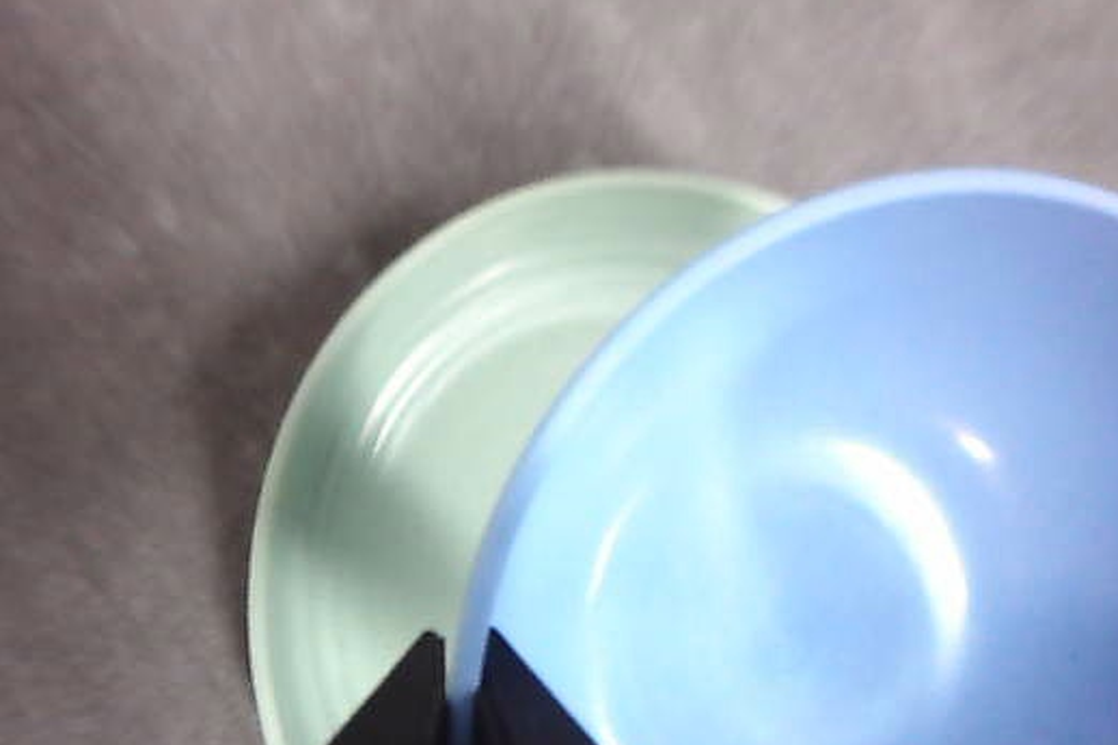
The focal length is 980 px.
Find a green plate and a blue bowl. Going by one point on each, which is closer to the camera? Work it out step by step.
Green plate: at (426, 391), depth ≈ 23.5 cm
Blue bowl: at (808, 551), depth ≈ 16.4 cm
Comparison: 16.4 < 23.5
Closer: blue bowl
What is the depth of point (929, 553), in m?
0.166
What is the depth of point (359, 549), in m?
0.223
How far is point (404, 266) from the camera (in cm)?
21.9
